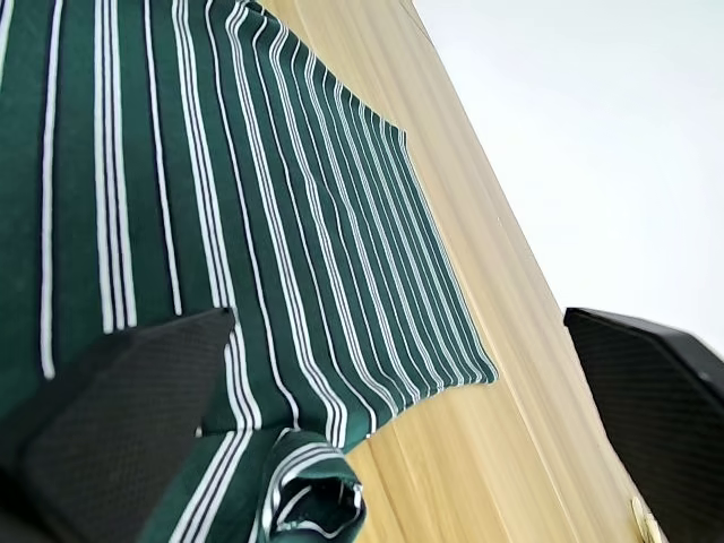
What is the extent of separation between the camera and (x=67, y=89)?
140mm

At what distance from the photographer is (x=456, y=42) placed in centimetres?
72.5

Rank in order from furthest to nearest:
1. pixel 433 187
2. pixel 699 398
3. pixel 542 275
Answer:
1. pixel 542 275
2. pixel 433 187
3. pixel 699 398

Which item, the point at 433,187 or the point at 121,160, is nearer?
the point at 121,160

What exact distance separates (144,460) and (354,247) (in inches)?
8.31

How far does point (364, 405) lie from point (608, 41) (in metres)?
0.752

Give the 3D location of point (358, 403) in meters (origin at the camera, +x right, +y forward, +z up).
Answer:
(-0.006, 0.189, -0.061)

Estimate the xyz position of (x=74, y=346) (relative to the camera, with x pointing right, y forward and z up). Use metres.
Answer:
(-0.094, 0.109, -0.017)

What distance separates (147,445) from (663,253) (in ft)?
2.409

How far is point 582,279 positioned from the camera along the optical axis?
636mm

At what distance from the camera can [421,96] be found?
546 millimetres

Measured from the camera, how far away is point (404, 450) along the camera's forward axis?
21.1cm

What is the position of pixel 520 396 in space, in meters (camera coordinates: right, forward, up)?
(0.174, 0.396, -0.118)

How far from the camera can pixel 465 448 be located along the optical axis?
26.9cm

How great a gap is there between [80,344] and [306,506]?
9.2 centimetres

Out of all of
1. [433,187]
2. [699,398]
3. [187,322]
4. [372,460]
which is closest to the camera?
[699,398]

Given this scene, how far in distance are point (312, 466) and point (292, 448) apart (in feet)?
0.042

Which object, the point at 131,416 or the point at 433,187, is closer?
the point at 131,416

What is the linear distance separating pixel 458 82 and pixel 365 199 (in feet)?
1.931

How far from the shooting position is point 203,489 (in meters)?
0.115

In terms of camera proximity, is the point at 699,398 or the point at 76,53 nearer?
the point at 699,398

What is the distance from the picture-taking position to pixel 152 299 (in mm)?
133

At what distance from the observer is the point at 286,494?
0.386 ft
